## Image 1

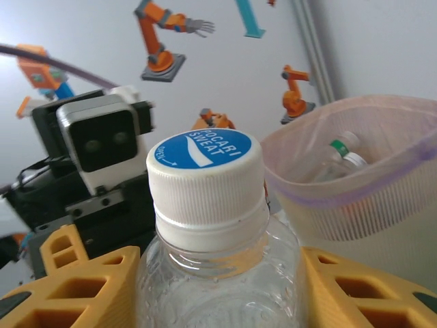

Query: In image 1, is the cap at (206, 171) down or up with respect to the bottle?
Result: Up
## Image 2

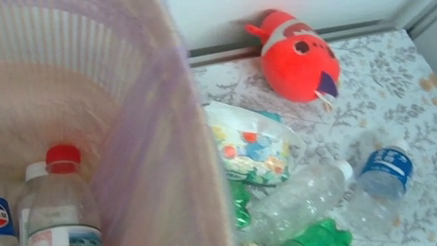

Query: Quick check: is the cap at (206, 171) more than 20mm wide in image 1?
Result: Yes
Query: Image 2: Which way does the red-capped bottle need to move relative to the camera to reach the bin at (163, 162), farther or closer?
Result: Closer
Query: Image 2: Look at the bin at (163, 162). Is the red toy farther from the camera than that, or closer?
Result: Farther
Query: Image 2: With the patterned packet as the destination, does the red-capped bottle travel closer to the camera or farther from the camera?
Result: Farther
